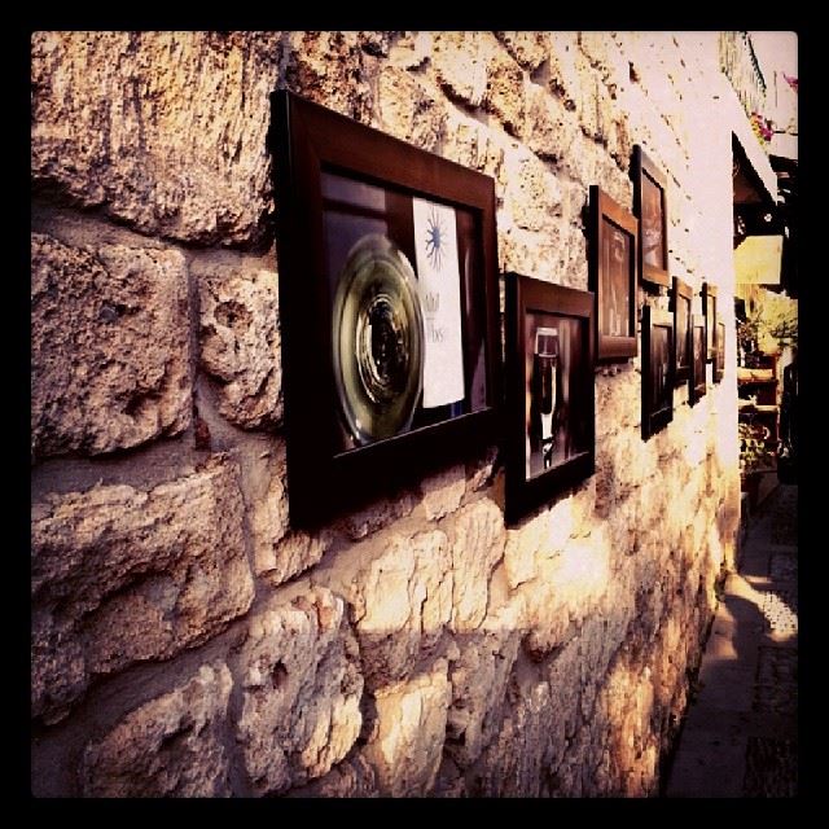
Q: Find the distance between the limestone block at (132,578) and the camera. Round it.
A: Approx. 120 cm
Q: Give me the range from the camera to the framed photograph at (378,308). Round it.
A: Approx. 150 cm
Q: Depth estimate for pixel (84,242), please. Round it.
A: Approx. 117 cm
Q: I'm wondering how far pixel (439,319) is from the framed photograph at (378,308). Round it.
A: Approx. 17 cm
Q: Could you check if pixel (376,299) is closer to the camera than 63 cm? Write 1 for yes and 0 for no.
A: 0
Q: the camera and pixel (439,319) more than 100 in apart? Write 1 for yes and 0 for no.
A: 0
